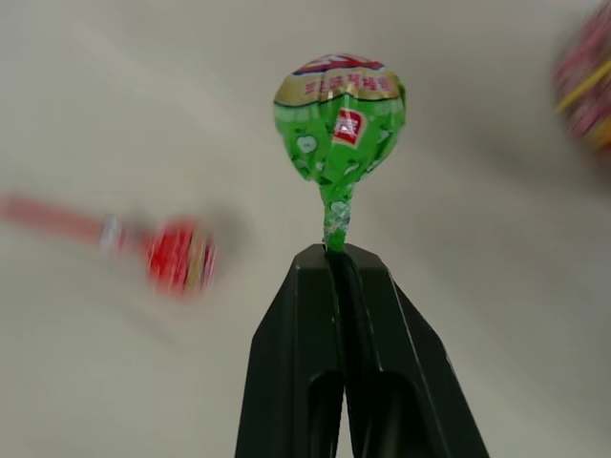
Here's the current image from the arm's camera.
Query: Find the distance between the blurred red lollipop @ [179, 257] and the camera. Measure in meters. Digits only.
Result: 0.176
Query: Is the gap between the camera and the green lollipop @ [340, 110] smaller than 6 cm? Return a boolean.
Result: false
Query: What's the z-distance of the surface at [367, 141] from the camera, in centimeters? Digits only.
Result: 8.7
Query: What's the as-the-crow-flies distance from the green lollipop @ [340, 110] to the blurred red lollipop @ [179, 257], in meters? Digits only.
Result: 0.119
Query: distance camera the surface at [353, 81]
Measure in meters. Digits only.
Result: 0.088
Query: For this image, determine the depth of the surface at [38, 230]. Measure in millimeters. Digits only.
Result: 184
